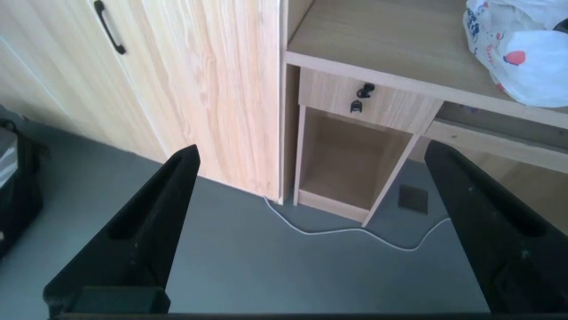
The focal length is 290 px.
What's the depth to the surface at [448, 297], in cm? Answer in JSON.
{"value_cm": 97.5}
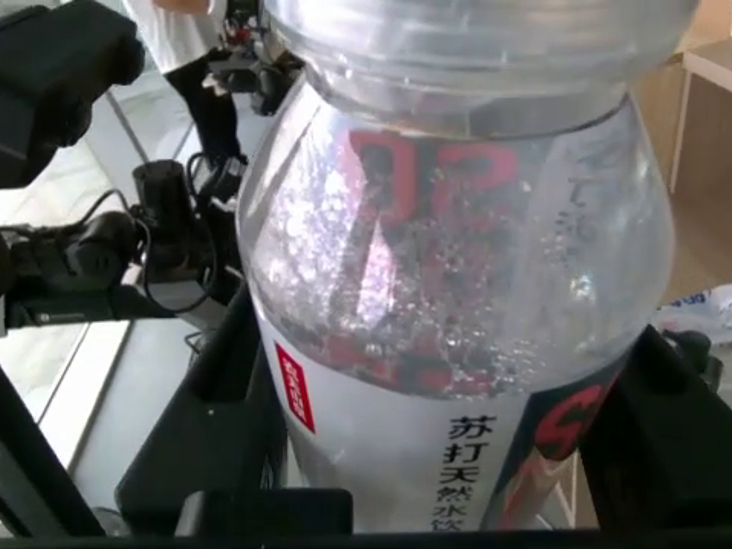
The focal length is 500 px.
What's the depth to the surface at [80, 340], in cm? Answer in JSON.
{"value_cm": 213.4}
